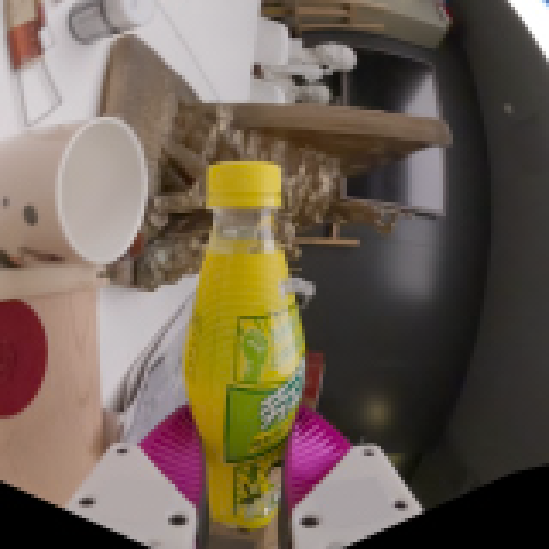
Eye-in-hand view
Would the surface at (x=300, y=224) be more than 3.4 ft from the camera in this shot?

no

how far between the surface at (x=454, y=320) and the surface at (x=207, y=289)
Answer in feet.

Looks like 9.3 ft.

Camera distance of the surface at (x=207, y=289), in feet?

Its depth is about 0.3 ft.

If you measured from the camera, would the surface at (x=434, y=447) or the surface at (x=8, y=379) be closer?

I'd say the surface at (x=8, y=379).

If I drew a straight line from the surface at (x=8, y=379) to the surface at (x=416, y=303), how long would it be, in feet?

It comes to 8.6 ft.

